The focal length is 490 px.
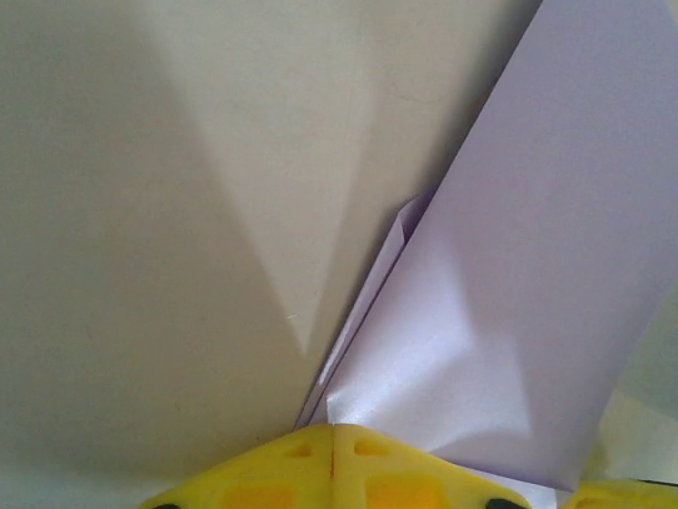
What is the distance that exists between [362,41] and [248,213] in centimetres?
3.1

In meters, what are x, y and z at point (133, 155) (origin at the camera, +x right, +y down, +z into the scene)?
(-0.027, -0.013, 0.063)

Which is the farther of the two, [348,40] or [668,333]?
[668,333]

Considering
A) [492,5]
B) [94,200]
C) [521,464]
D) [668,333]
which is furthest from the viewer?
[668,333]

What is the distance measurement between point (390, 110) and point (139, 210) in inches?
1.69

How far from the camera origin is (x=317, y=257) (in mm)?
82

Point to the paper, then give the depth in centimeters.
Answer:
(549, 255), 11.5 centimeters

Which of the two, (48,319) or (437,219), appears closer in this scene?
(48,319)

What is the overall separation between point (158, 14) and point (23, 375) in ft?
0.162

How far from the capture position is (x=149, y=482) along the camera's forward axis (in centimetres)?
7.6

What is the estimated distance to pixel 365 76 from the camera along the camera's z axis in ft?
0.255

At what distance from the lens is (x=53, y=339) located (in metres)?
0.063

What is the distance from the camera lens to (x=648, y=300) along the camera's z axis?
0.147 metres

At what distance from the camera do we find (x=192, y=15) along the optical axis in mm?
62

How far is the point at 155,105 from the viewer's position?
0.206ft

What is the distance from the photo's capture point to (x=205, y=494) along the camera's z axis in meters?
0.065

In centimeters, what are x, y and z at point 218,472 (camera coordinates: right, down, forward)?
(-1.8, 3.2, 7.1)

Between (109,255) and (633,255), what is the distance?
0.131 meters
